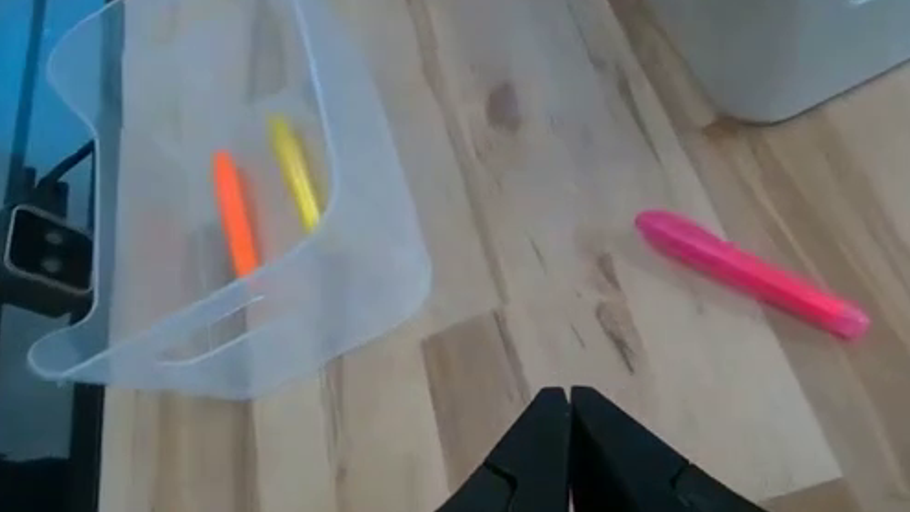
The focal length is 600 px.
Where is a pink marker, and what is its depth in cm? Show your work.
Location: (754, 275)
Endpoints: (636, 216), (865, 331)
Apparent span = √((865 − 636)² + (331 − 216)²) = 256 px
Real span ≈ 9.0 cm
Distance from the camera = focal length × real span ÷ apparent span = 600 × 9.0 ÷ 256 = 21.1 cm
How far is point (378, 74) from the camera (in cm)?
33.1
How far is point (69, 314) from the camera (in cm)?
32.6
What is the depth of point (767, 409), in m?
0.203
